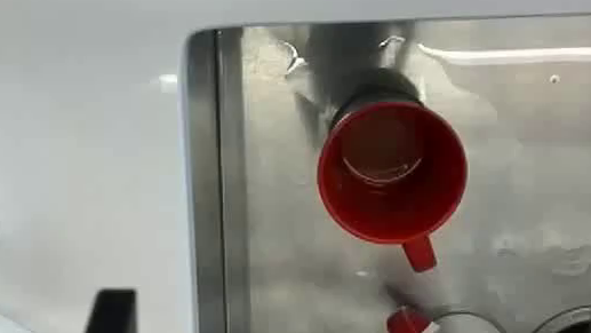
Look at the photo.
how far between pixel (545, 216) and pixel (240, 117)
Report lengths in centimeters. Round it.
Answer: 22
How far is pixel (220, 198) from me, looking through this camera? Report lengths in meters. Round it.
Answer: 0.56
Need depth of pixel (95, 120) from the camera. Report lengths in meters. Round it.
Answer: 0.46
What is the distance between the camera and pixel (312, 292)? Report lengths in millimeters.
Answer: 620
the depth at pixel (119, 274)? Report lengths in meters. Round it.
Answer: 0.48
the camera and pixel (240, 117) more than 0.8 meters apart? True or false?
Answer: False.
